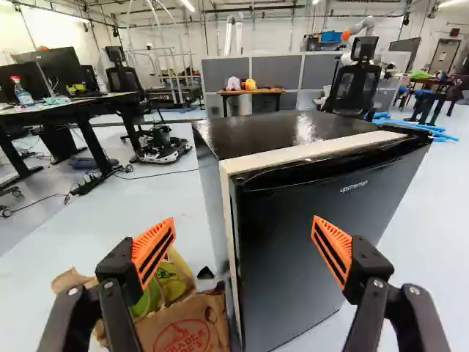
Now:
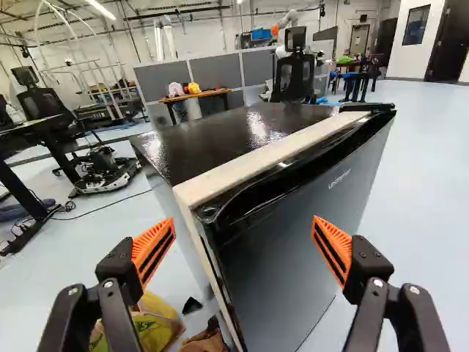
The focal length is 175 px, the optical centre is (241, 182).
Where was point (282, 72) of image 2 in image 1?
[342, 81]
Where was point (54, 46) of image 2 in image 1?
[139, 30]
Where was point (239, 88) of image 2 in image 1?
[294, 90]
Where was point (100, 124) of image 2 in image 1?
[163, 105]
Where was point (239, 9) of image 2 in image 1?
[314, 10]
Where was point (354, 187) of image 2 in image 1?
[371, 200]
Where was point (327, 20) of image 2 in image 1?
[411, 29]
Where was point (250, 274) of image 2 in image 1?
[258, 236]
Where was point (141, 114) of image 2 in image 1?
[199, 101]
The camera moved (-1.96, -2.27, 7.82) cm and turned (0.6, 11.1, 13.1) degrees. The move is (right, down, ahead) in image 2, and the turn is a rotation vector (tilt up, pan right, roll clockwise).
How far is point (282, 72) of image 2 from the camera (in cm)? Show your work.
In image 1: (342, 81)
Lens distortion: small
Corrected for the turn = (342, 81) rotated by (-0.6, -11.1, -13.1) degrees = (278, 76)
Disparity in x = 278 - 282 = -4 px, too small to triangulate
Depth by eye ≈ 171.2 cm
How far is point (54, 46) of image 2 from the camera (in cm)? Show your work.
In image 1: (139, 30)
Lens distortion: too large to triangulate
Depth by eye ≈ 457.0 cm
